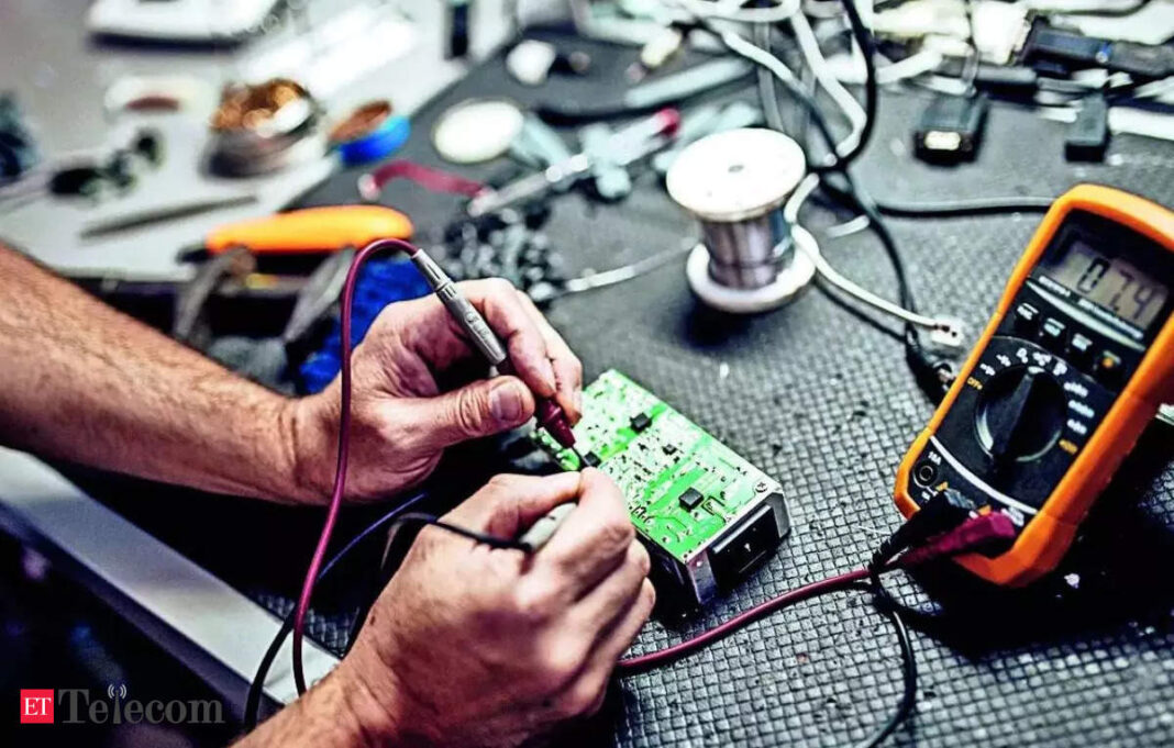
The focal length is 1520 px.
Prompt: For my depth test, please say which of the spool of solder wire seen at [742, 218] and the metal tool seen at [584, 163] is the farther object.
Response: the metal tool

